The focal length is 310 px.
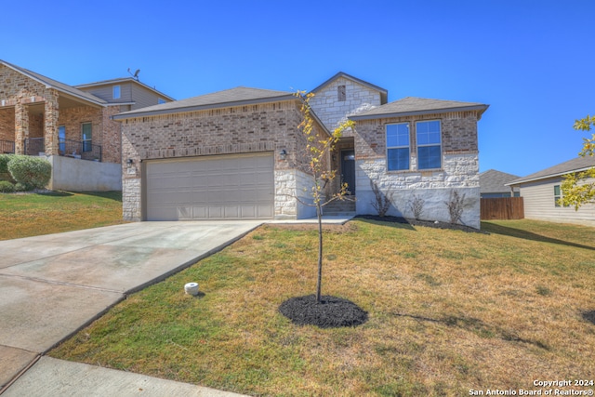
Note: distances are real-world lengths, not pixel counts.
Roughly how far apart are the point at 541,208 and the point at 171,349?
24335mm

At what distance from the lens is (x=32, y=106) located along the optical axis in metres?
18.0

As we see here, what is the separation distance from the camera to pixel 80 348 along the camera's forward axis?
3.25 metres

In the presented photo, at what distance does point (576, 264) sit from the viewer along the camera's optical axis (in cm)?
703

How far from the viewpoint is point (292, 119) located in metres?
9.93

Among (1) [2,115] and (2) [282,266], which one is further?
(1) [2,115]

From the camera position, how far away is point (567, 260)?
24.1 ft

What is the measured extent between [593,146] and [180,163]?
35.5ft

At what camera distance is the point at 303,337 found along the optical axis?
137 inches

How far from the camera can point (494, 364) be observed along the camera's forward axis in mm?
3055

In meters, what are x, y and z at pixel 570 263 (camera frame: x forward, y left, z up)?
(7.07, -6.26, -1.49)

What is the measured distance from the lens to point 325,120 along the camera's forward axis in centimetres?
1822

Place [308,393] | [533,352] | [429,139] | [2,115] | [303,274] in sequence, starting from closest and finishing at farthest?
[308,393] < [533,352] < [303,274] < [429,139] < [2,115]

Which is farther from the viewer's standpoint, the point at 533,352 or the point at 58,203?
the point at 58,203

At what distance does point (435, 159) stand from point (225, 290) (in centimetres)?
1019

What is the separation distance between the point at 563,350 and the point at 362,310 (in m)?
2.21

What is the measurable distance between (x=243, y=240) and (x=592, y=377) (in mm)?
6148

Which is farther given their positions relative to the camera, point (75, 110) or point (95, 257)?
point (75, 110)

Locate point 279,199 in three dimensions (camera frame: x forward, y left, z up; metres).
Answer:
(10.08, 0.59, -0.03)

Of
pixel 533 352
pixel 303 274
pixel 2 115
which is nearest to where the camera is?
pixel 533 352

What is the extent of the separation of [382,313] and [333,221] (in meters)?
5.57

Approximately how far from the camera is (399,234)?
8695 millimetres

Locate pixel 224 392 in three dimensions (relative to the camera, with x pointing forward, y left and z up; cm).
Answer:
(261, 62, -165)
